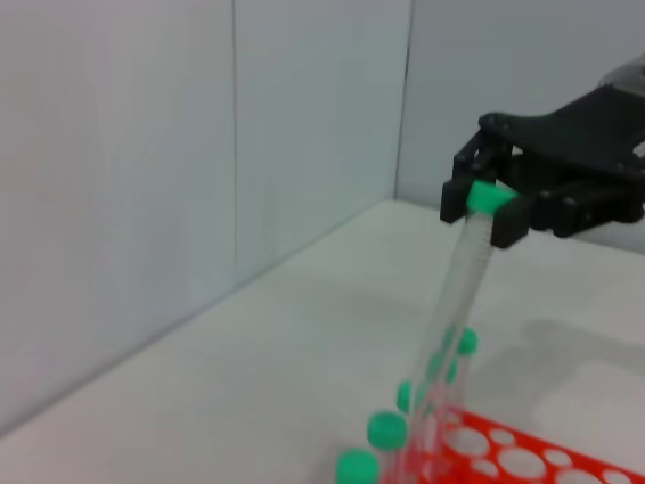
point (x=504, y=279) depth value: 80.5 centimetres
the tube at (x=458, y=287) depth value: 39.0 centimetres
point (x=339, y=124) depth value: 85.3 centimetres
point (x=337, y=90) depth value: 82.8 centimetres
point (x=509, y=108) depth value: 93.5 centimetres
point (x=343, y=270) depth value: 80.0 centimetres
